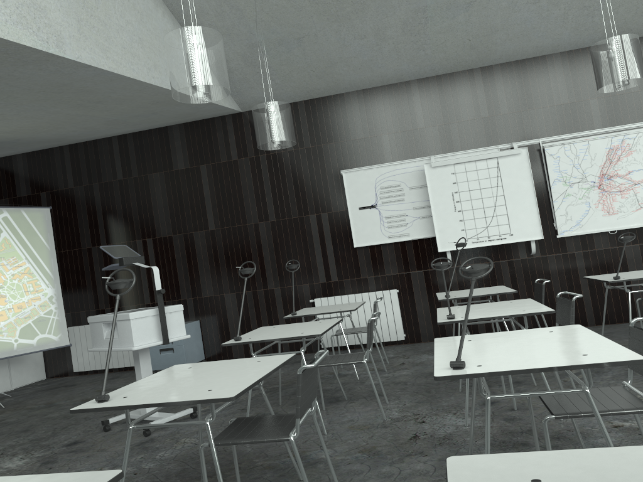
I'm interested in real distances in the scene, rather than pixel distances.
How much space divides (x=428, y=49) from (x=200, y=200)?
3.47m

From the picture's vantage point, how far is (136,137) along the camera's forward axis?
7695 mm

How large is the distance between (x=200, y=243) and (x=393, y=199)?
262cm

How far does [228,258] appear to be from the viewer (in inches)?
290

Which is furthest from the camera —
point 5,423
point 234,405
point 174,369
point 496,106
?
point 496,106

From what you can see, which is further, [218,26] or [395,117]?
[395,117]

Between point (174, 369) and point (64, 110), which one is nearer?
point (174, 369)

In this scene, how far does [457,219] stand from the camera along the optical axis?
6.57 m

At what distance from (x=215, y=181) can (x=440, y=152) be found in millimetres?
2949

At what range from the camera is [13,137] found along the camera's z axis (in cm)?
659

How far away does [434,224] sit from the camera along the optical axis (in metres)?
6.62

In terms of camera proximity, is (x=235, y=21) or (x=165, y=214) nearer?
(x=235, y=21)

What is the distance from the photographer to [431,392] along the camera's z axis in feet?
14.4

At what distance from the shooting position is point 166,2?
18.2 ft

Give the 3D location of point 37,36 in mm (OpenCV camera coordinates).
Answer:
(-1778, -1286, 3493)

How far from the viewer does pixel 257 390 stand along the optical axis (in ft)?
17.4

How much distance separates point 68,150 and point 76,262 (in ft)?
5.19

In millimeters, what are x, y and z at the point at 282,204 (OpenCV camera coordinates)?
(-502, -477, 7233)

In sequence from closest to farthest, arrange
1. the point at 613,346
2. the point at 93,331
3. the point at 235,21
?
the point at 613,346 < the point at 93,331 < the point at 235,21

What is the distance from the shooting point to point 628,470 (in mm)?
1019

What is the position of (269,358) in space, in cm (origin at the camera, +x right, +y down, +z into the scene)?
(-27, 61, 287)

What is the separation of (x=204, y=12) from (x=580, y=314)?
211 inches

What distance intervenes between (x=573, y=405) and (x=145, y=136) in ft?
22.2
